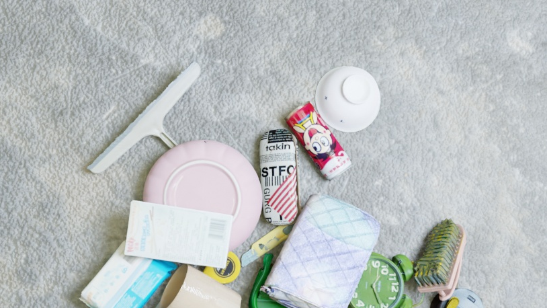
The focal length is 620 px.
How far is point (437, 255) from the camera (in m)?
1.02
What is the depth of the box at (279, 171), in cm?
104.6
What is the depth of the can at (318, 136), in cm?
104.8
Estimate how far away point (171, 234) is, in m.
0.94
